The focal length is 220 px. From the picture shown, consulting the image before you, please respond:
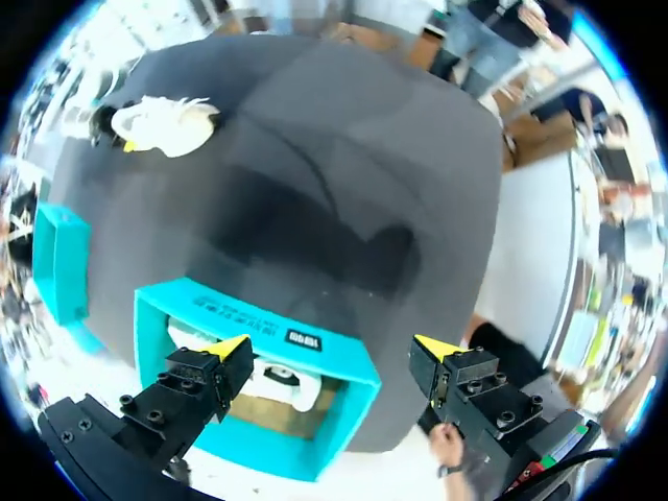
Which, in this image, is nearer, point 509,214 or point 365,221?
point 365,221

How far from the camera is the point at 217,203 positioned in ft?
1.18

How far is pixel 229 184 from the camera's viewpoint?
361 millimetres

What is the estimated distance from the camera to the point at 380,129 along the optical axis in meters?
0.38

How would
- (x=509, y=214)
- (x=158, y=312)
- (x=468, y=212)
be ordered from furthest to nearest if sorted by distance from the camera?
(x=509, y=214) > (x=468, y=212) > (x=158, y=312)

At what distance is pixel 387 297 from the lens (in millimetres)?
390

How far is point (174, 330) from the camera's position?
0.29 m

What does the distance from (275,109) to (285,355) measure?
1.420ft

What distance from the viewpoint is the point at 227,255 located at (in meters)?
0.37

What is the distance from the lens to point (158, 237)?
0.35 metres

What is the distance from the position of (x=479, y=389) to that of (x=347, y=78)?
0.53m

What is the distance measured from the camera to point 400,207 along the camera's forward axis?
1.263 feet

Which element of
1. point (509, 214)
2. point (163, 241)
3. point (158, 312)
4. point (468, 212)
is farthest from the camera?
point (509, 214)

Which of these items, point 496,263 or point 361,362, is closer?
point 361,362

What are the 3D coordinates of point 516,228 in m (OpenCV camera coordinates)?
(0.892, -0.133, 0.794)

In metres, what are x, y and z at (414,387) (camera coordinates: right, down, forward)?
(0.184, 0.296, 0.406)

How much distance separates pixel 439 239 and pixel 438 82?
16.03 inches

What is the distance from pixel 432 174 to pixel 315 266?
290mm

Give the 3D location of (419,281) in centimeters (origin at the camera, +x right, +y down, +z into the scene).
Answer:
(16.3, 4.9, 39.4)

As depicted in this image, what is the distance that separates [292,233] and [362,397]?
0.943 feet

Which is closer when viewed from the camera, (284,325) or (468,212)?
(284,325)

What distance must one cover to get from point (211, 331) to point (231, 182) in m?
0.27

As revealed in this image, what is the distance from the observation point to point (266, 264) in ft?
1.22
